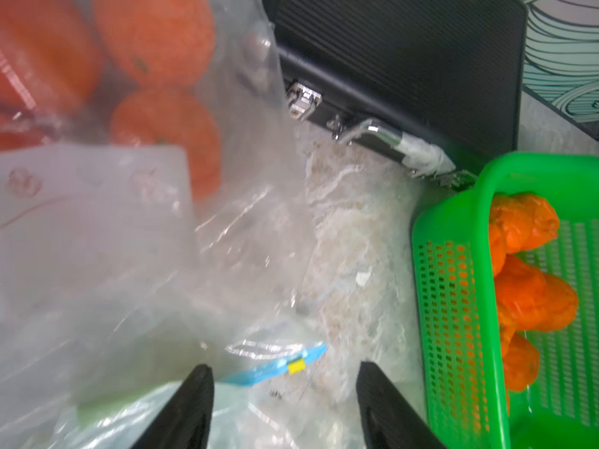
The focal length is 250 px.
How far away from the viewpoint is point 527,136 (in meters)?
0.42

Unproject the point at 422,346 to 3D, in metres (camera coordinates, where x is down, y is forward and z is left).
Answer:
(0.132, 0.296, -0.141)

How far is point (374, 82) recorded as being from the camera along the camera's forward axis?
204 mm

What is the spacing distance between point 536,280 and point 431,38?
24.8 centimetres

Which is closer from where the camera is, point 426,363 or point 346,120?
point 346,120

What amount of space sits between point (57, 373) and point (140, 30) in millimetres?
203

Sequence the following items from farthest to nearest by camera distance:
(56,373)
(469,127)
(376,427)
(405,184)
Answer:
(405,184) → (469,127) → (56,373) → (376,427)

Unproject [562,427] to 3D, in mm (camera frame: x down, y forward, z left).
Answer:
(246, 340, -339)

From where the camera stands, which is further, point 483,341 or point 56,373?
point 483,341

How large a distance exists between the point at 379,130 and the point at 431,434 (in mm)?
194

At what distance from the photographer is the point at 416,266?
0.28 m

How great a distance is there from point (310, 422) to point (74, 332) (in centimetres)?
20.5

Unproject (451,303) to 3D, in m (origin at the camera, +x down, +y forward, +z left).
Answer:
(0.069, 0.242, -0.141)

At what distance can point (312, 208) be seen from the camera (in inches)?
9.55

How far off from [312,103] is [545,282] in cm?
29.6

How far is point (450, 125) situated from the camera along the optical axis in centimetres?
23.8

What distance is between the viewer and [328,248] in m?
0.25

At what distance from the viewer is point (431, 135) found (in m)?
0.23

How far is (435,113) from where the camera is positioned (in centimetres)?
23.2

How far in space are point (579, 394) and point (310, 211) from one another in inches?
16.37

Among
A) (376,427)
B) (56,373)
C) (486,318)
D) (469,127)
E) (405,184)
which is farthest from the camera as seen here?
(405,184)

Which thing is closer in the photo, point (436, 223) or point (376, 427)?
point (376, 427)

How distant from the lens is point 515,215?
0.28 m
